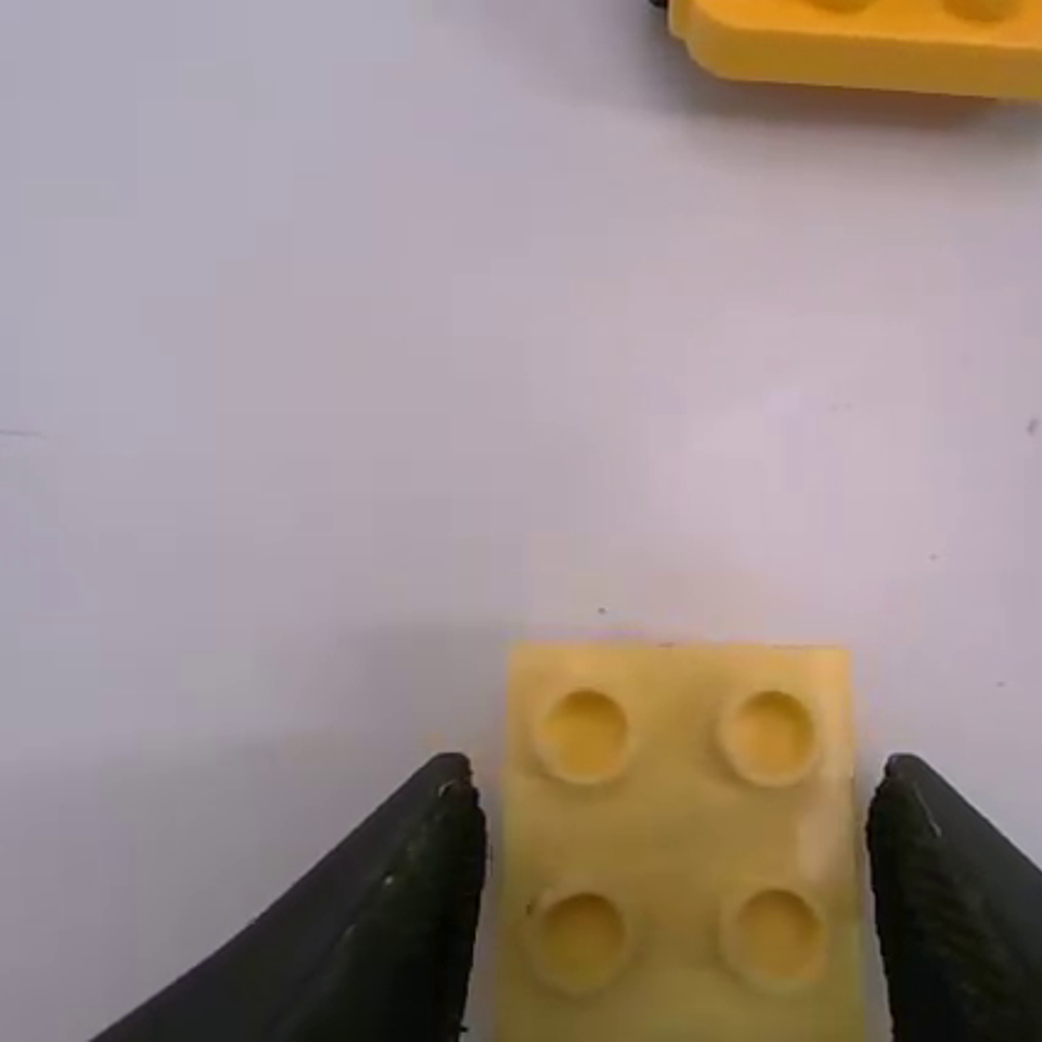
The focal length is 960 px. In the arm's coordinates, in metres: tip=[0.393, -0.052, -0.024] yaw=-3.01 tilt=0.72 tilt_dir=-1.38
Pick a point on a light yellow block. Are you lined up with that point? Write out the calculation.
Light yellow block: pixel (682, 832)
Where the gripper would land, going straight down: (673, 810)
Gap right in the picture ≈ 0.001 m
Gap up in the picture ≈ -0.002 m
Picture right, in the arm's axes = (cos(yaw), sin(yaw)) = (cos(-3.01), sin(-3.01)) = (-0.991, -0.131)
Picture up, in the arm's axes = (-sin(yaw), cos(yaw)) = (0.131, -0.991)
Move = gap right × picture right + gap up × picture up = 0.001 × (-0.991, -0.131) + (-0.002) × (0.131, -0.991) = (-0.001, 0.002) m
Target = tip + move = (0.393, -0.052) + (-0.001, 0.002) = (0.392, -0.050) m
Length of the move = √((-0.001)² + 0.002²) = 0.002 m
Lined up (within 0.02 m)? 0.002 < 0.02, so yes
